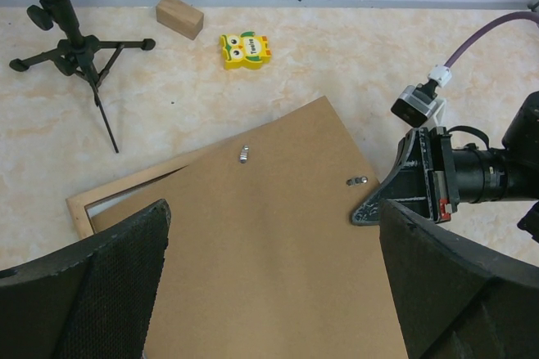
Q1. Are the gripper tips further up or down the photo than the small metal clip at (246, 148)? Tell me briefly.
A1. The gripper tips are further down in the photo.

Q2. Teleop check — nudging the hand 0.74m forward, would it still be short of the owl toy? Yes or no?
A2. no

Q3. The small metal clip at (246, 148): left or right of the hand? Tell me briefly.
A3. Easy: left.

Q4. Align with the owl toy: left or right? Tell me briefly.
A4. The answer is left.

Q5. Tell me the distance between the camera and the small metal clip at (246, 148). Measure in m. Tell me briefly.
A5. The depth is 0.404m.

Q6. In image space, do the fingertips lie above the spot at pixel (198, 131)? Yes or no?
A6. No.

